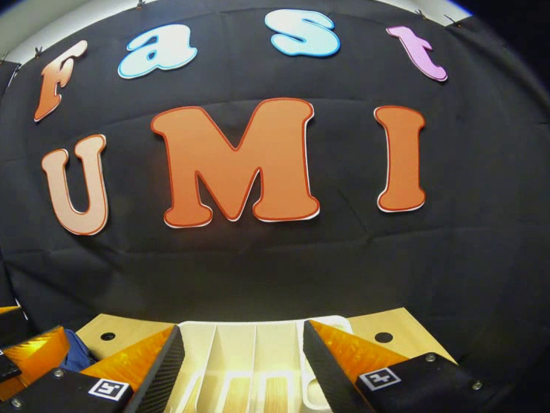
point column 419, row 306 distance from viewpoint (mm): 621
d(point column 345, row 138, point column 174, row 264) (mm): 541
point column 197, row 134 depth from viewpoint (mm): 480
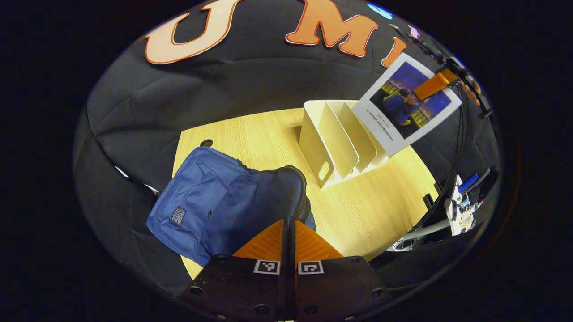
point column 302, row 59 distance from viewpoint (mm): 382
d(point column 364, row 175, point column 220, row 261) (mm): 542
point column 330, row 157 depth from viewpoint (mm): 351
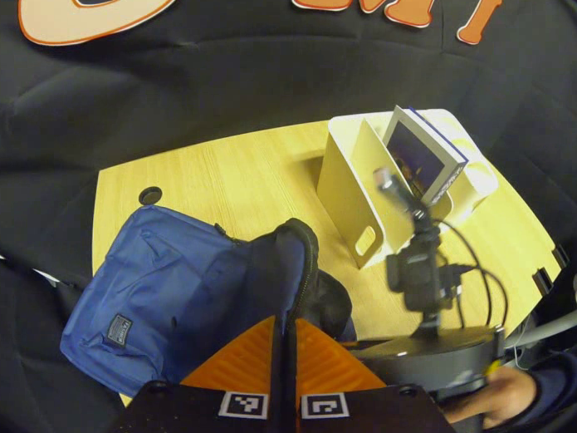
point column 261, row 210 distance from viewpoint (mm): 545
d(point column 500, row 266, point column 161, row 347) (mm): 729
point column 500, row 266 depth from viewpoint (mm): 499
